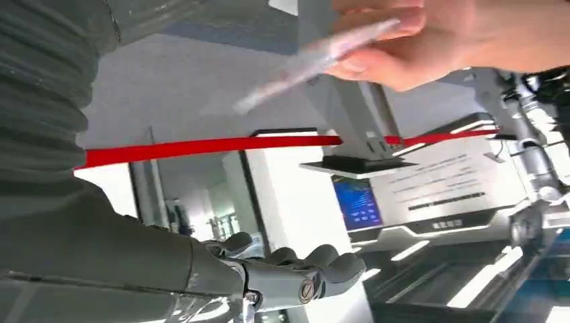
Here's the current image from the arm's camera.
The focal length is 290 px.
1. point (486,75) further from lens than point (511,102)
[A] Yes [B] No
[A]
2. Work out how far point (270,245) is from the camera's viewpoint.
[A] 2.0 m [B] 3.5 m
[B]
